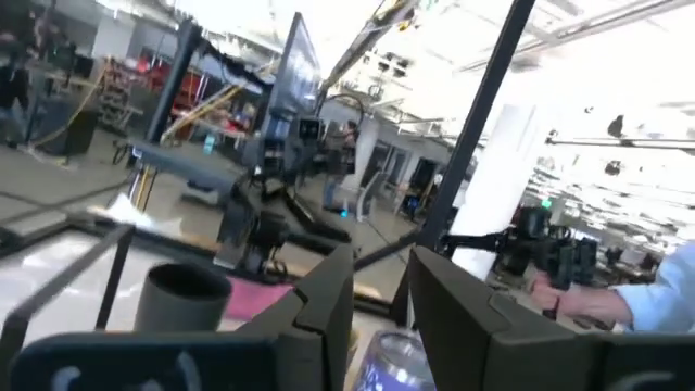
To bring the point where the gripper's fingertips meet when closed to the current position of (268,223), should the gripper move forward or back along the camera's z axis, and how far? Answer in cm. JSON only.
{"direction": "forward", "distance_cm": 60.7}

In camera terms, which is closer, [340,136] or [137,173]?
[340,136]

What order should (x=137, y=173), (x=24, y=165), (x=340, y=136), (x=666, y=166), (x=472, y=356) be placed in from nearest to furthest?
1. (x=472, y=356)
2. (x=340, y=136)
3. (x=137, y=173)
4. (x=24, y=165)
5. (x=666, y=166)

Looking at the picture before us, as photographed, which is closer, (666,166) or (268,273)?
(268,273)

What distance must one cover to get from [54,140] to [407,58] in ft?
11.323

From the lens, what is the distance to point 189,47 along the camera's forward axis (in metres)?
1.230

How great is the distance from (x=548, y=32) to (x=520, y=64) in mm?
454

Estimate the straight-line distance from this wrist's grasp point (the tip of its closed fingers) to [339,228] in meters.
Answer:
0.930

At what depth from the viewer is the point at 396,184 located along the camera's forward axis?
4.022 m

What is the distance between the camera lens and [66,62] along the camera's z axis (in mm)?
3119

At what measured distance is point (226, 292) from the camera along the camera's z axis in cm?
31.5

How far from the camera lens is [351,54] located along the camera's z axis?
3.659 metres

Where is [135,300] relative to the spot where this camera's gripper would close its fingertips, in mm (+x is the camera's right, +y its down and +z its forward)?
(-319, 126, 391)

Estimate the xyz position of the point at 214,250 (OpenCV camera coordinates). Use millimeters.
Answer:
(-286, 108, 738)

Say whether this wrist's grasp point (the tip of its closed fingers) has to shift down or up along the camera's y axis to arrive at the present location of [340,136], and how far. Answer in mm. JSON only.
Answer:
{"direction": "up", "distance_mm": 133}

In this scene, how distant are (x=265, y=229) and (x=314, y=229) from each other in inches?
11.54

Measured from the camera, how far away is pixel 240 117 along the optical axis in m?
3.835

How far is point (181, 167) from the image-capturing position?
94.5 centimetres

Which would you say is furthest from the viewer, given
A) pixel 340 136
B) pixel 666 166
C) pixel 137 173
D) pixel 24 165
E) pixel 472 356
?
pixel 666 166

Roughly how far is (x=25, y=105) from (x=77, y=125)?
351mm

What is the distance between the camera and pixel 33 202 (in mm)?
2106

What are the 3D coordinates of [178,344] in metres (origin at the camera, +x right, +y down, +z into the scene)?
(-0.017, 0.015, 0.035)

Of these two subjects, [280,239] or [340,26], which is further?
[340,26]

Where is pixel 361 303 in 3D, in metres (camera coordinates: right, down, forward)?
(0.023, 0.227, 0.764)

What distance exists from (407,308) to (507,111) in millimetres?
3281

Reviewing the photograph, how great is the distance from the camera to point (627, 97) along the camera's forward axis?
3315 millimetres

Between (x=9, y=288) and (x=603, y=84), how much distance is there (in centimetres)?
418.7
